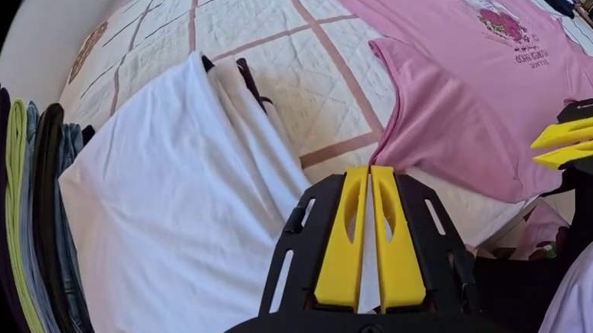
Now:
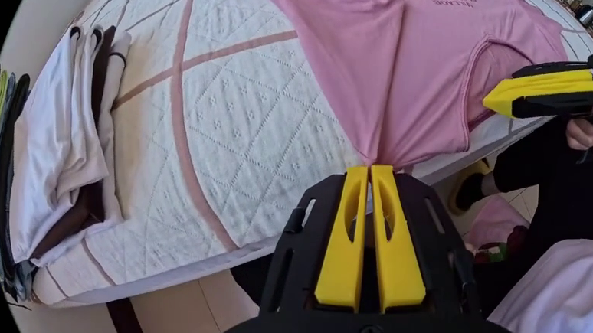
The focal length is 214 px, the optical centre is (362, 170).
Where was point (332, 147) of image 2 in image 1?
[503, 199]
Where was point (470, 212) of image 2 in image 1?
hidden
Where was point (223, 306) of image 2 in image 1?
hidden
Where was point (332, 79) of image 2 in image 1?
[505, 153]
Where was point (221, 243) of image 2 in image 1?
hidden
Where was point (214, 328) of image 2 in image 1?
out of view
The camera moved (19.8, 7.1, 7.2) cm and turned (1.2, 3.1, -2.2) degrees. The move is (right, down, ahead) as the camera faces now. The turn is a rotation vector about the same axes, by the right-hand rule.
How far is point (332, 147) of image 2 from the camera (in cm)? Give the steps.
Match in image 1: (503, 199)
Lens distortion: too large to triangulate
Estimated depth ≈ 18.4 cm
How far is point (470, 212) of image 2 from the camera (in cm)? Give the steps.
Match in image 1: hidden, so can't triangulate
Estimated depth ≈ 82.2 cm
